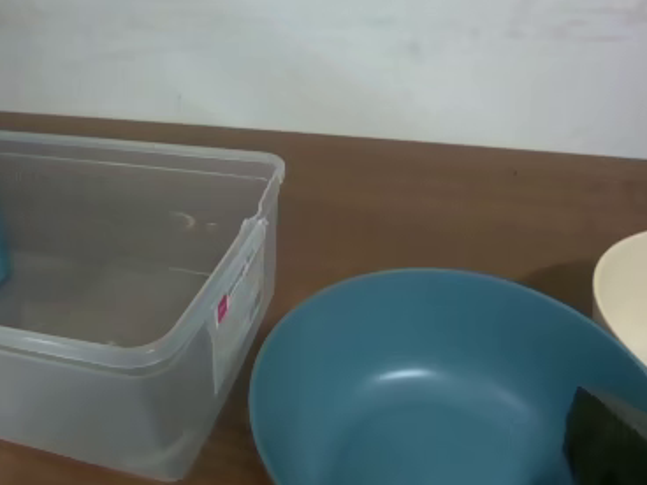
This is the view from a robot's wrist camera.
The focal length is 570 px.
If the frame stays fixed, which way must the picture move to put the container near 97,366 in the centre, right or left? right
For the quickest grab of the container near 97,366, should the gripper parked at the left or right edge of the picture be used? left
